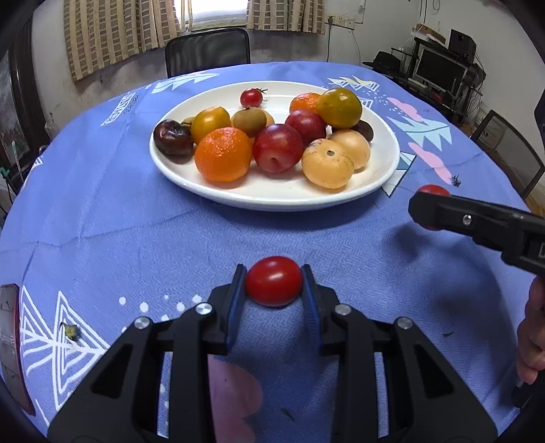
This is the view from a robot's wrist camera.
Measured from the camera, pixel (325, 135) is 17.4 centimeters away.
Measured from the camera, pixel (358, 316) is 7.1 centimeters away.
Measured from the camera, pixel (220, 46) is 75.4 centimeters away.
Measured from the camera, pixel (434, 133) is 27.0 centimeters away.
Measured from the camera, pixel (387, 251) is 13.7 centimeters away.
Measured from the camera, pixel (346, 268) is 12.9 centimeters away.
